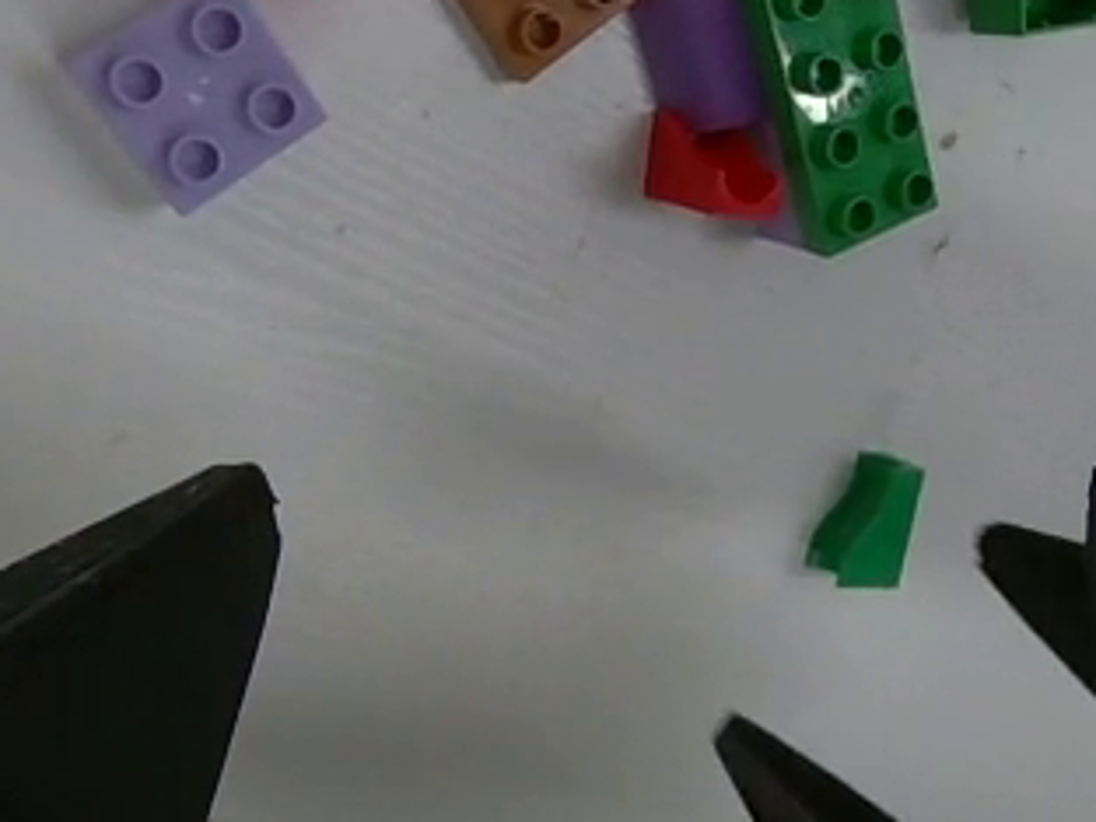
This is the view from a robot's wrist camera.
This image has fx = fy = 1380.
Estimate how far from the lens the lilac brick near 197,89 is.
It's about 9.2 in away.
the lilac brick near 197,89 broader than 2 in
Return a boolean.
false
